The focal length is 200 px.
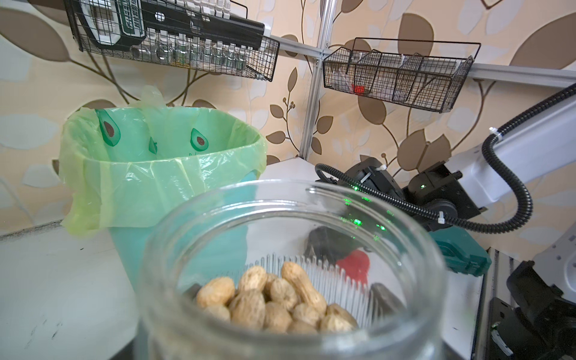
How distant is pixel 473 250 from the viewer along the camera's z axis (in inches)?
18.26

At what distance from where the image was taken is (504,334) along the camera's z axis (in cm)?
34.0

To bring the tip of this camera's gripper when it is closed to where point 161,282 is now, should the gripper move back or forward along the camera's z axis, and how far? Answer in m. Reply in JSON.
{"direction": "back", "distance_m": 0.039}

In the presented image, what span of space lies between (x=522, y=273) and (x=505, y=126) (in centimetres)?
23.8

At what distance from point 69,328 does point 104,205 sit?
0.253m

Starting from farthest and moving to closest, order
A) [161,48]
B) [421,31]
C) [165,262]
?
[421,31]
[161,48]
[165,262]

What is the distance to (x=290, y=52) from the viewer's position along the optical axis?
722 millimetres

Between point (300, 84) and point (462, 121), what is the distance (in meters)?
0.550

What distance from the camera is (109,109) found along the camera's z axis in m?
0.300

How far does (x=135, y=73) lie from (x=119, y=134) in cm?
23.5

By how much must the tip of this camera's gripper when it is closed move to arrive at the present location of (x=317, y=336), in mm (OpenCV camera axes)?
(9, -7, -36)

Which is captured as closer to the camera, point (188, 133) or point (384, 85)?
point (188, 133)

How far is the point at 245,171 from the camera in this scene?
257 millimetres

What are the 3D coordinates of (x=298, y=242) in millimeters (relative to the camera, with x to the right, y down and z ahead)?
(7, 34, 115)

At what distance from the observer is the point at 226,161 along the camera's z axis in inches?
9.00

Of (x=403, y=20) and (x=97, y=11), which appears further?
(x=403, y=20)

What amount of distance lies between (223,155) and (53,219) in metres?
0.518

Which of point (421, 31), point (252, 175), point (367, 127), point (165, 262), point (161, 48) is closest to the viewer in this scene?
point (165, 262)

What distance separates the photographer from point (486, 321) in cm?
37.8

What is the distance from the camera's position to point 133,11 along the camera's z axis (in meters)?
0.312

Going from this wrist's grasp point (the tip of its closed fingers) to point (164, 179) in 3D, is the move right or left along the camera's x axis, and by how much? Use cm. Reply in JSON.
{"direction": "left", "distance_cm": 11.8}

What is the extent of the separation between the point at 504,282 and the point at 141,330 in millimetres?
710

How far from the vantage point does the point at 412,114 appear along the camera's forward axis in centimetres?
64.6

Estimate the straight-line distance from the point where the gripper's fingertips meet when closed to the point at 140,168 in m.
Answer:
0.171

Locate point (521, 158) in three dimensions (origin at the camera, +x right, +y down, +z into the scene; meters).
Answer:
(0.262, -0.022, 0.223)

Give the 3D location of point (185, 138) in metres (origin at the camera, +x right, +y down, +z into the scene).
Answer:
(-0.197, -0.074, 0.389)
